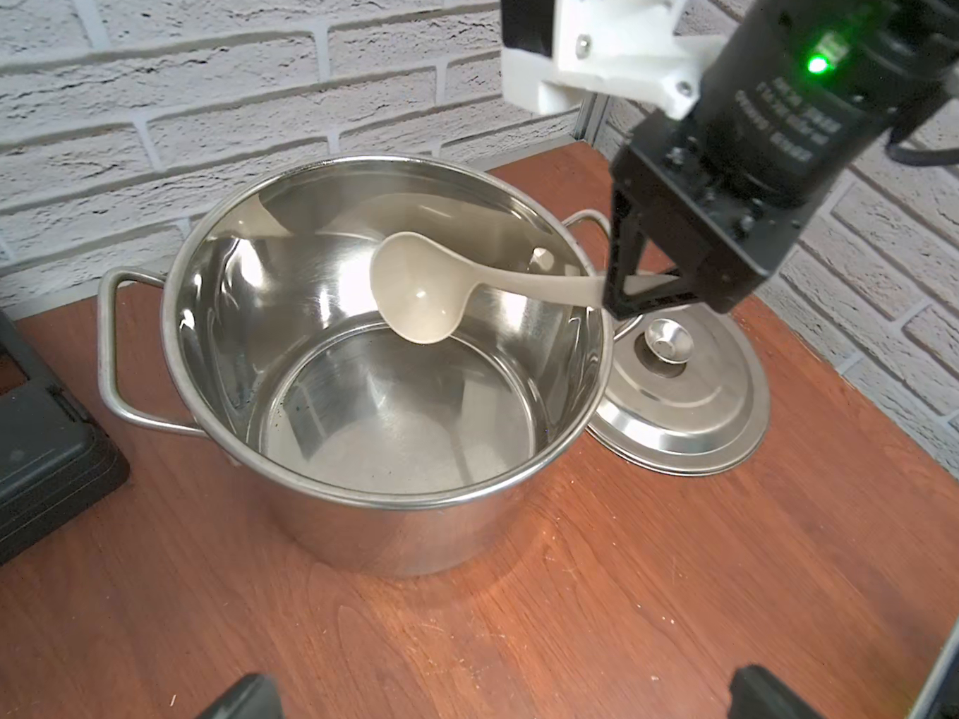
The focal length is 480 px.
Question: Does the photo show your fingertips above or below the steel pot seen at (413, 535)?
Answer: below

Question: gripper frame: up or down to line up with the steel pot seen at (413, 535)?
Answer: down

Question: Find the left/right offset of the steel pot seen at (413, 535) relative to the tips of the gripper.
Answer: 5.6 centimetres to the left

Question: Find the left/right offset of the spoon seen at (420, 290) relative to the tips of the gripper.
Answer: 6.3 centimetres to the left

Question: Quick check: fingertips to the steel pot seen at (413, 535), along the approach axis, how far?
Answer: 16.0 centimetres

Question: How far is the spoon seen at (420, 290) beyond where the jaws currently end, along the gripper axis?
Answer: 28.3 centimetres

